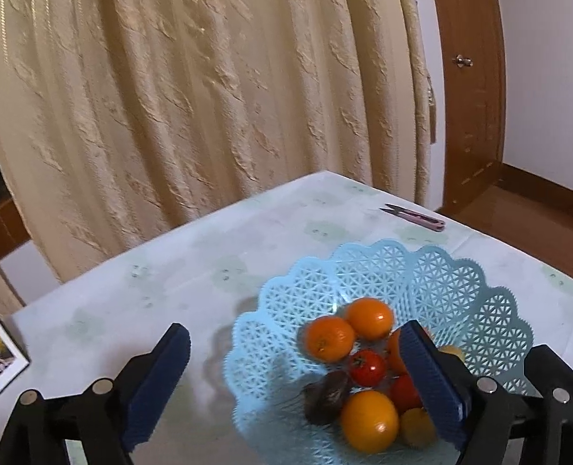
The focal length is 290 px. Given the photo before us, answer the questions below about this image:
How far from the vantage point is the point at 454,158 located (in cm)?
138.2

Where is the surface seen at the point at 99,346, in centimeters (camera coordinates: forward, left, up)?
(27.2, 21.9, -13.0)

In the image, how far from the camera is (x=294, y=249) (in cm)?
36.7

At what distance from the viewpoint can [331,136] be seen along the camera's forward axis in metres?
0.787

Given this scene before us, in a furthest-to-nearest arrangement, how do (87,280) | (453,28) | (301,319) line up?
(453,28) → (87,280) → (301,319)

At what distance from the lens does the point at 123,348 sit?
0.268 meters

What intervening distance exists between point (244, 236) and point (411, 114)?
729 millimetres

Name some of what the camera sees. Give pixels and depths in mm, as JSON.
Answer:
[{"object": "yellowish fruit", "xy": [416, 426], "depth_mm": 134}, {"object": "dark brown fruit", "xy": [326, 397], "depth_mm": 162}, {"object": "light blue lattice basket", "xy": [464, 283], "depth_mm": 211}]

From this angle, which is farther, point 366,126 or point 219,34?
point 366,126

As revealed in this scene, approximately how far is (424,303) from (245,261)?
0.218m

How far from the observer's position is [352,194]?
0.464 meters

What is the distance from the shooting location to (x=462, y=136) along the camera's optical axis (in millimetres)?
1361

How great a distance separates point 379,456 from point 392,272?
16.1cm

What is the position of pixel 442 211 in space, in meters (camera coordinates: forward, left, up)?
(1.498, -0.880, 0.125)

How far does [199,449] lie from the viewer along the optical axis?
170mm

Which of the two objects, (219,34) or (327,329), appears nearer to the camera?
(327,329)

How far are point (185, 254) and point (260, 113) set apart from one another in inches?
18.43

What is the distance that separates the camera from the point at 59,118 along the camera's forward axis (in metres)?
0.410
